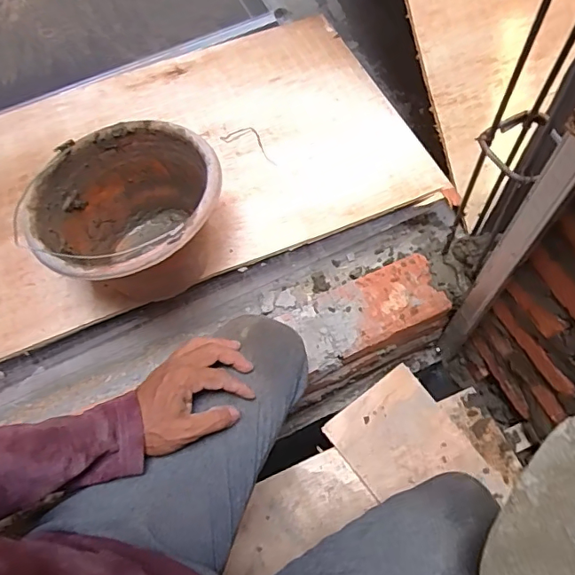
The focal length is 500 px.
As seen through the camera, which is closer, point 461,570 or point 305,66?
point 461,570

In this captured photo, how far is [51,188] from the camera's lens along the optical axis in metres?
0.667

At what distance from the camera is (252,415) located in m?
0.540

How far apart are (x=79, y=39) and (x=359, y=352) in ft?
2.734

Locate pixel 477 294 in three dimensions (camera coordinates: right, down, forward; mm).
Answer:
(263, 9, 689)

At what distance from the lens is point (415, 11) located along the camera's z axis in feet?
2.544

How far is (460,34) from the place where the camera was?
80.5 cm

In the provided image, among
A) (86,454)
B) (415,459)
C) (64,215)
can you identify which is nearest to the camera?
(86,454)

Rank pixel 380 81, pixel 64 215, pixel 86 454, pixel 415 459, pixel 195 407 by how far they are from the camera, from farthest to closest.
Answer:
pixel 380 81, pixel 415 459, pixel 64 215, pixel 195 407, pixel 86 454

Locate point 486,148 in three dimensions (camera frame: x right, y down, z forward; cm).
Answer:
(22.3, -15.6, 55.7)

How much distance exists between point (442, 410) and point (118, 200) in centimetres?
60.1

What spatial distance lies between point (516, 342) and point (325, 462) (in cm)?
33.5

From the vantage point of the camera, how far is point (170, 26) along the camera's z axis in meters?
1.031

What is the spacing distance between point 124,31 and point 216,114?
11.97 inches

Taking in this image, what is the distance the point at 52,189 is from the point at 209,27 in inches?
22.92

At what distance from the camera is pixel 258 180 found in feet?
2.792

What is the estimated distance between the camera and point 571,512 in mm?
376

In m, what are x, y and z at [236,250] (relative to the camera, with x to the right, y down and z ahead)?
(-0.081, -0.058, 0.792)

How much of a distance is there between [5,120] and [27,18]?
0.947ft

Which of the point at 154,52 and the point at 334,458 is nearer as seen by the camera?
the point at 334,458

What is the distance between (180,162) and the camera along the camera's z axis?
722 millimetres

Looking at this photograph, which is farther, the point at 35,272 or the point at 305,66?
the point at 305,66

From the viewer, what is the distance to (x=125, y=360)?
79.2cm
